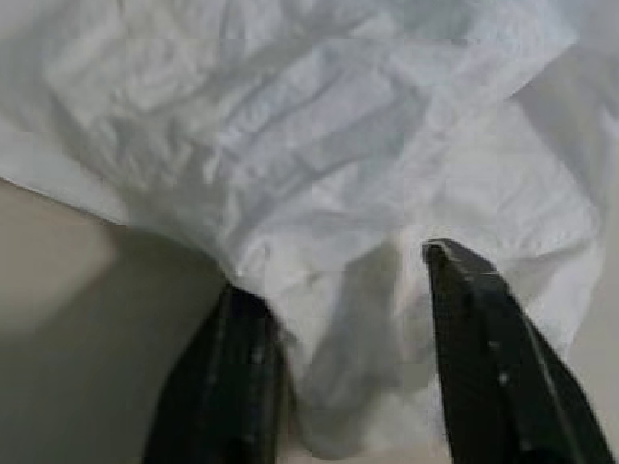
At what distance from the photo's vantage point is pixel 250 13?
8.4 cm

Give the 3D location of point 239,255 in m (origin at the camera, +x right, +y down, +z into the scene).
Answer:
(-0.009, 0.003, 0.082)

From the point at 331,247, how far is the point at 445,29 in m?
0.039

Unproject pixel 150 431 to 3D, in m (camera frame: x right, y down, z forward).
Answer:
(-0.018, 0.022, 0.069)

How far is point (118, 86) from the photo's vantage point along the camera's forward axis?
0.082 m

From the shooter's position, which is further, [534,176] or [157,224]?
[534,176]

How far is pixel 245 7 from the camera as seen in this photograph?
0.084 meters

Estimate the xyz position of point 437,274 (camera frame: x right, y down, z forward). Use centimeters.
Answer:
(2.1, 0.7, 9.7)

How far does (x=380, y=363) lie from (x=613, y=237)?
0.210 feet

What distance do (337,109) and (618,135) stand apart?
0.078 metres

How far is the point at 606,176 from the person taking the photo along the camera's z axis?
0.416 ft

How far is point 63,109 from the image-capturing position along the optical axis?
83mm

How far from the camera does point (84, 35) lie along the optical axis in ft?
0.269

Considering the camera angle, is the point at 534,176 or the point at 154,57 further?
the point at 534,176

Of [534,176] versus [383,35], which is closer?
[383,35]

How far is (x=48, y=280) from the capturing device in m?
0.093

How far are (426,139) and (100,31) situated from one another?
0.164ft

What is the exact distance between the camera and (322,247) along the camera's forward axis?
9.0 centimetres

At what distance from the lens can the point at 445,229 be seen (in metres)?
0.116

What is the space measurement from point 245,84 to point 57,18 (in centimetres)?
2.8
